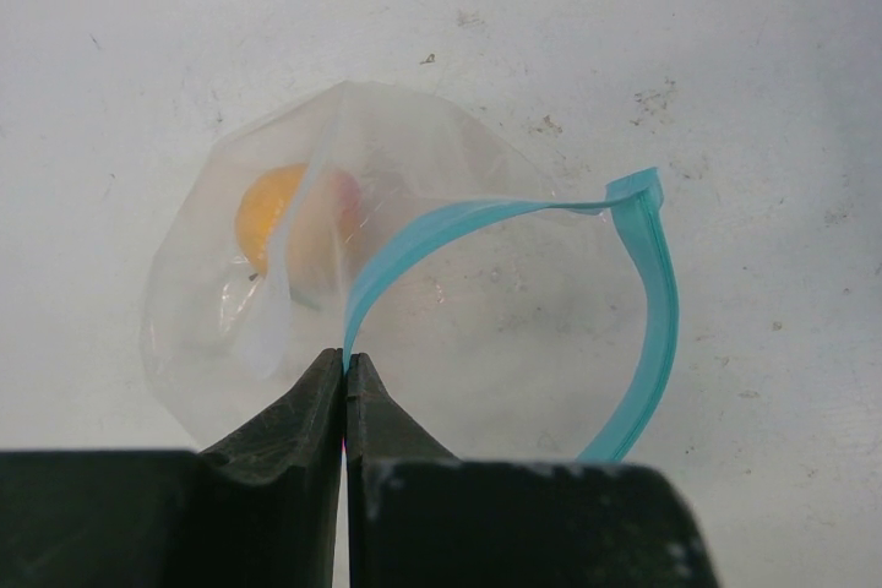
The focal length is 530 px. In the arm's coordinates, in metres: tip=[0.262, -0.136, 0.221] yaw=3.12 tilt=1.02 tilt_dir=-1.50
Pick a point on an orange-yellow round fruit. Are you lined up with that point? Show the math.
Orange-yellow round fruit: pixel (327, 219)
Going straight down, the gripper lands at: (411, 365)
Gap right in the image: about -0.054 m
Gap up in the image: about 0.097 m
Image right, in the arm's axes = (cos(yaw), sin(yaw)) = (cos(3.12), sin(3.12)) = (-1.000, 0.022)
Image up, in the arm's axes = (-sin(yaw), cos(yaw)) = (-0.022, -1.000)
Move = gap right * image right + gap up * image up = -0.054 * (-1.000, 0.022) + 0.097 * (-0.022, -1.000) = (0.052, -0.098) m
New position = tip + move = (0.262, -0.136) + (0.052, -0.098) = (0.314, -0.234) m
Length of the move = sqrt(0.052^2 + (-0.098)^2) = 0.111 m
Lined up (within 0.02 m)? 0.111 >= 0.02, so no
